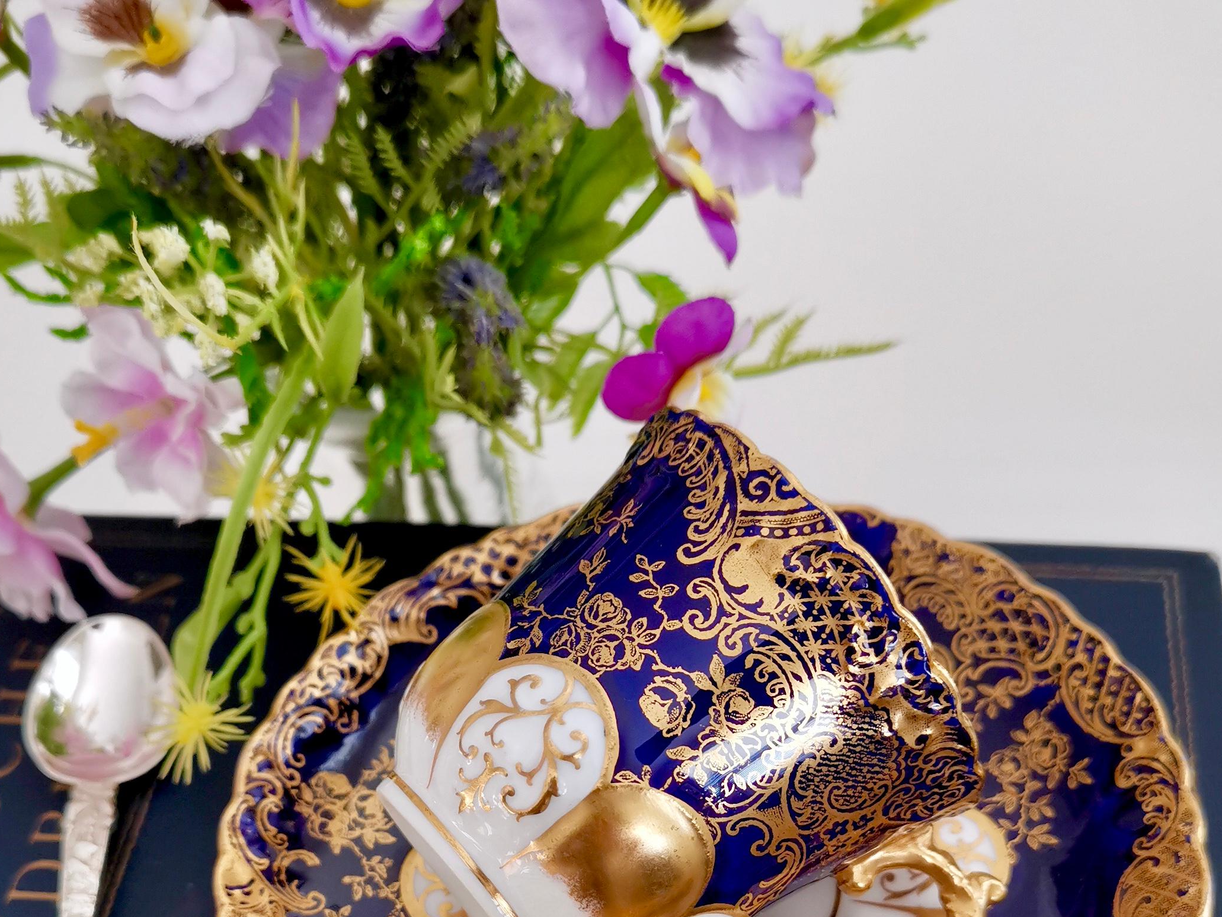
> how far away is the spoon bowl at <100, 702> from the demitasse teacup at <683, 732>
Round it. Say it as you would aloud.
Four inches.
> farther from camera: the spoon bowl or the demitasse teacup at <683, 732>?
The spoon bowl.
> would the spoon bowl be more than 2 inches across
Return a boolean.
False
